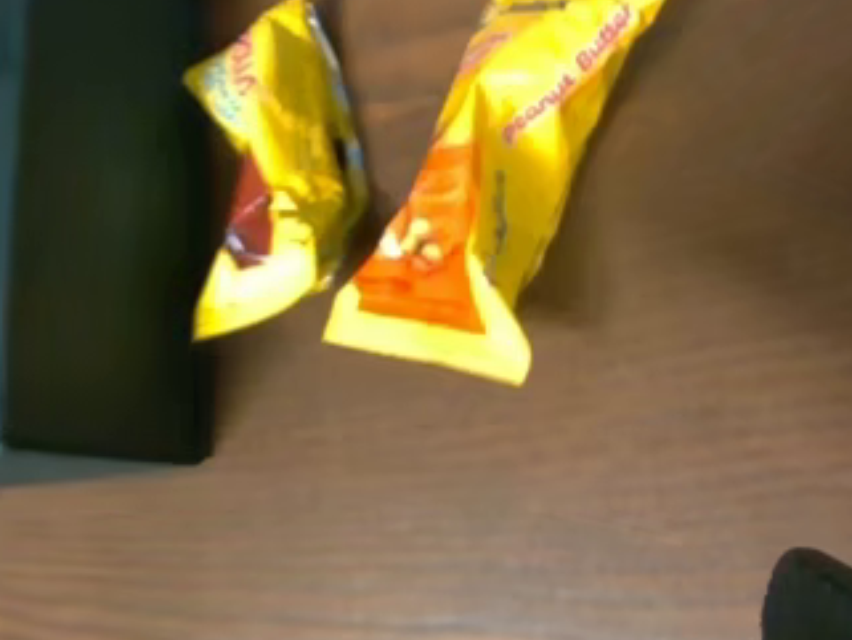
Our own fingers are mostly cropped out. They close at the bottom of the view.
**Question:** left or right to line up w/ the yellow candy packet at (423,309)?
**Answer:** Right.

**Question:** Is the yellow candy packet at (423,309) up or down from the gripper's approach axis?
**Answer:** Down.

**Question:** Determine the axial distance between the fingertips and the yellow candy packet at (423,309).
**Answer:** 12.8 cm.

